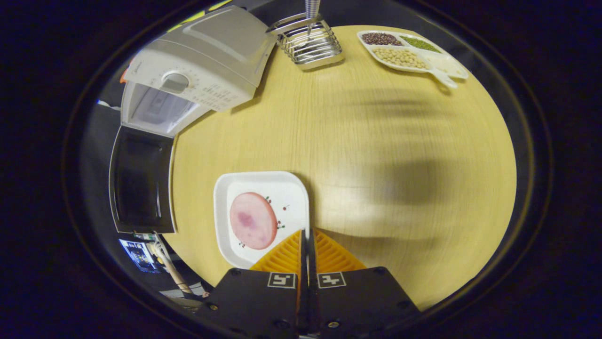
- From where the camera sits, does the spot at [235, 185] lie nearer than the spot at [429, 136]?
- No
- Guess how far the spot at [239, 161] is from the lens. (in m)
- 0.207m
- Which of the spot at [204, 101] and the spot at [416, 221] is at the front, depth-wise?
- The spot at [416, 221]
